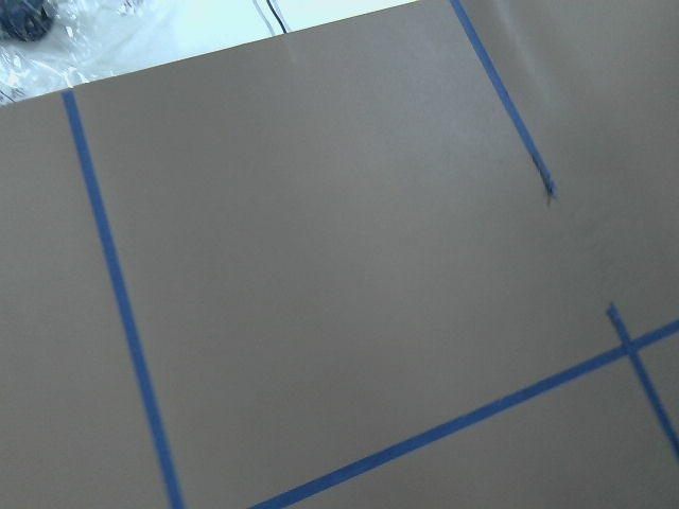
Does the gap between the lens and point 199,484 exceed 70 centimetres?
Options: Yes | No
No
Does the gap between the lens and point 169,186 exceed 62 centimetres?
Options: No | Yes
No
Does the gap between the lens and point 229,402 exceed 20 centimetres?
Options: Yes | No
Yes
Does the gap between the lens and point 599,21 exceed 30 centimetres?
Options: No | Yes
Yes
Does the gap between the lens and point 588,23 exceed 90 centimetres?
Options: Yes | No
No
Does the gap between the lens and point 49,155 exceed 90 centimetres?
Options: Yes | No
No
